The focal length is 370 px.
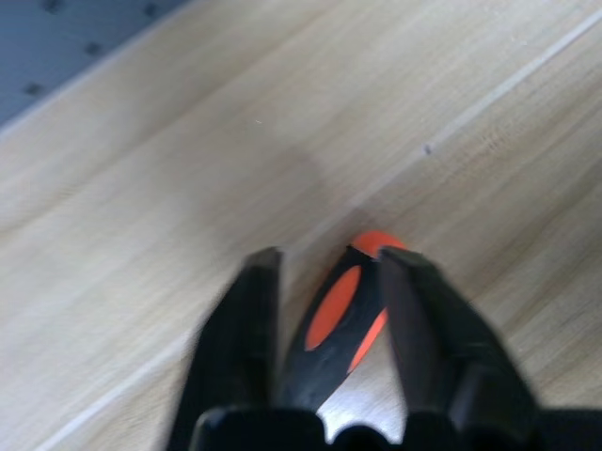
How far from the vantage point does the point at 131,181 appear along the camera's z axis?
0.136m

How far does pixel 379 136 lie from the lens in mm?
143

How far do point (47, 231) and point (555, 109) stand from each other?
0.666 feet

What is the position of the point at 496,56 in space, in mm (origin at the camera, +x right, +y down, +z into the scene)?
(79, -69, 148)

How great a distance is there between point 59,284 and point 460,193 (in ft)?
0.508

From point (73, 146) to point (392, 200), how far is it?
0.121 metres

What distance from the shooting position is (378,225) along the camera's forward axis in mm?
142

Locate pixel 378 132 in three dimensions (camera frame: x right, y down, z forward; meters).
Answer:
(0.030, -0.037, 0.143)

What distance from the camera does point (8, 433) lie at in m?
0.132

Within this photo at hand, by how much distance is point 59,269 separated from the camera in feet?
0.440

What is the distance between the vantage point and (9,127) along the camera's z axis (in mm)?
133

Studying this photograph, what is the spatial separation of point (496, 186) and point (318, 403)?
0.354 ft

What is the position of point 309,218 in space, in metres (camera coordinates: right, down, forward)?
(0.003, -0.003, 0.141)

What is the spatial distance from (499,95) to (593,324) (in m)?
0.099

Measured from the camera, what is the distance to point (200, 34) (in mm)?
138

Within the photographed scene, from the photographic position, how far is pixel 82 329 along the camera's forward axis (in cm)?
13.4

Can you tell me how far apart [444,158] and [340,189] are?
0.142 ft

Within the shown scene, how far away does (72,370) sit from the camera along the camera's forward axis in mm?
134
